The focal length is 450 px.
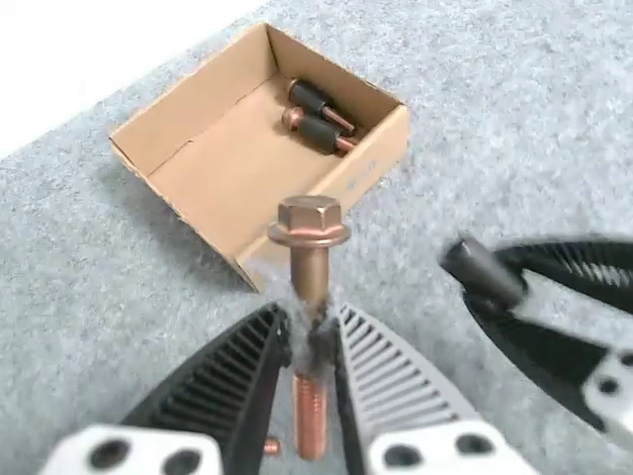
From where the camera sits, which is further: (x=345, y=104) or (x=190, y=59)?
(x=190, y=59)

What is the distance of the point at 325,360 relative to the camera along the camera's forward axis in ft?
0.372

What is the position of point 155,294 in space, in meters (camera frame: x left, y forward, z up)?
(0.114, 0.316, -0.040)

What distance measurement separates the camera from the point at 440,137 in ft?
1.115

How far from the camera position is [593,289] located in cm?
16.0

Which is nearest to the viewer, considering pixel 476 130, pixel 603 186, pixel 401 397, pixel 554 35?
pixel 401 397

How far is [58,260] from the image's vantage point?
343 millimetres

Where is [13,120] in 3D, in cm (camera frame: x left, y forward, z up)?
(26.3, 38.7, 10.2)

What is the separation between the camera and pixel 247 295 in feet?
0.999

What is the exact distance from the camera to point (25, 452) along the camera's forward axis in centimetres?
27.8

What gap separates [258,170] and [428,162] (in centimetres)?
13.1

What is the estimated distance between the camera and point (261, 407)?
0.098m

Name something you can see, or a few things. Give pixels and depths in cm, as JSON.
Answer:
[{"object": "copper bolt", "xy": [307, 259], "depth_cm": 11.2}, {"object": "cardboard box", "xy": [213, 163], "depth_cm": 36.2}]

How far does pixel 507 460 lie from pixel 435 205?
256 millimetres

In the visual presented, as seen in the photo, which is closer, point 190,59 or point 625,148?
point 625,148

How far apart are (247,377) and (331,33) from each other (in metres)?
0.386

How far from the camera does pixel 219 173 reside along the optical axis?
35.6 centimetres

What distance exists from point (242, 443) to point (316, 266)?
0.146ft
